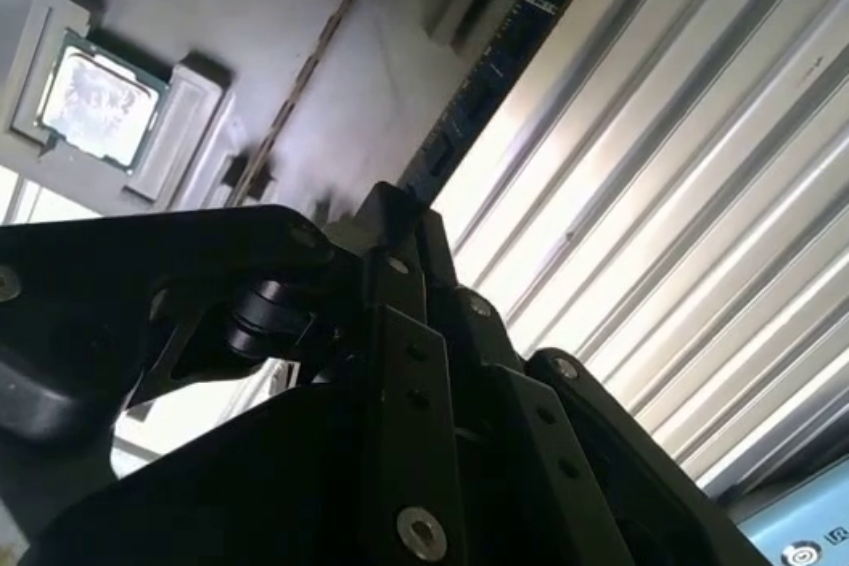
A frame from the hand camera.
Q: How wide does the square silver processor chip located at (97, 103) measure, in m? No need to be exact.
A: It measures about 0.03 m.
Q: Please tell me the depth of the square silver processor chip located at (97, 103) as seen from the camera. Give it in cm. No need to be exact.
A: I'd say 21 cm.
